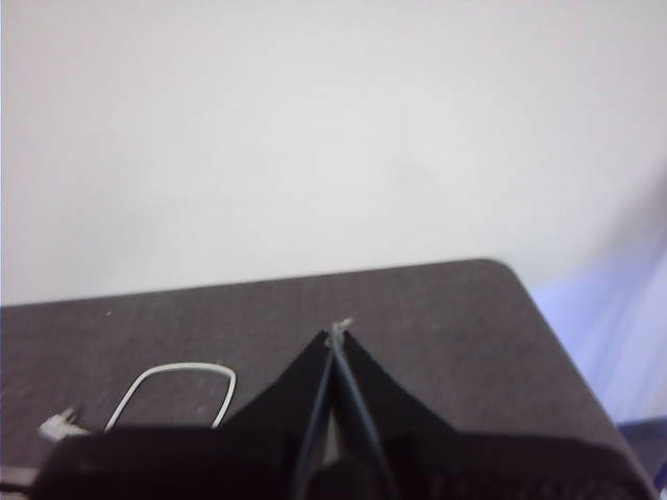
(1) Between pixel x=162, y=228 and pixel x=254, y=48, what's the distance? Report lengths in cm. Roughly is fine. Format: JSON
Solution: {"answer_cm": 35}
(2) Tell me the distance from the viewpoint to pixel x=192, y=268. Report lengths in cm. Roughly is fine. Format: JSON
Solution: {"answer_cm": 87}
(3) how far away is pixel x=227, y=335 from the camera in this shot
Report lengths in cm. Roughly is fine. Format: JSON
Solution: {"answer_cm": 79}
